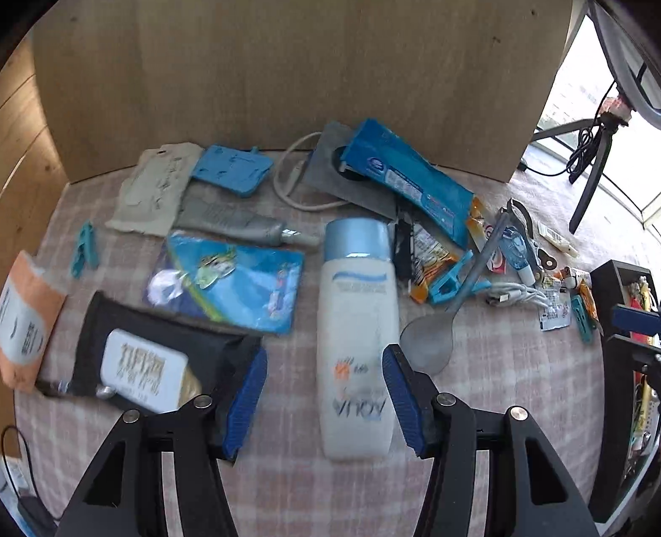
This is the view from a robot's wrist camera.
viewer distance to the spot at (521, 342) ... 16 cm
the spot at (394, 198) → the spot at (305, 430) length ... 17 cm
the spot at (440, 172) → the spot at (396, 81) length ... 9 cm
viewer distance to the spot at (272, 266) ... 16 cm
